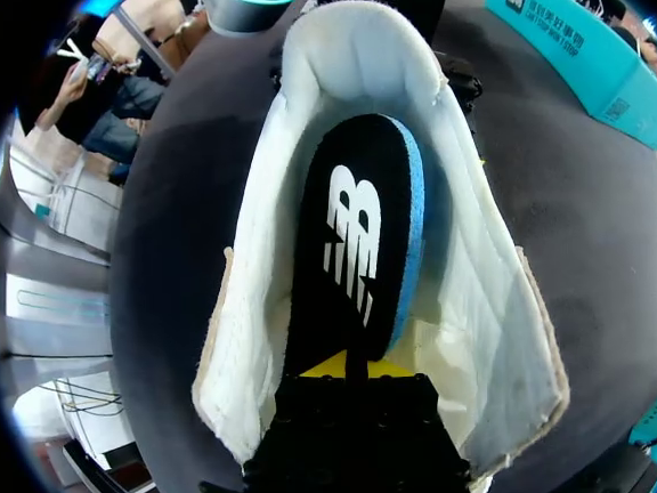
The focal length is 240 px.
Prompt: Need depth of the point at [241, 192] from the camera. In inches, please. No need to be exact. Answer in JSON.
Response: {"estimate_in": 7}

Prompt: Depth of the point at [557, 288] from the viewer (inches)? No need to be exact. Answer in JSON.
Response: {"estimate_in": 4}

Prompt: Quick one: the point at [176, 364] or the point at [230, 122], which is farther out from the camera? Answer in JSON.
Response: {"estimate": "point at [230, 122]"}

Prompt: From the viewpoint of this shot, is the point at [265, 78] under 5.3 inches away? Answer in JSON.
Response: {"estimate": false}

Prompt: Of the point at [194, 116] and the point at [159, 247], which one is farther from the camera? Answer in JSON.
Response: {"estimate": "point at [194, 116]"}

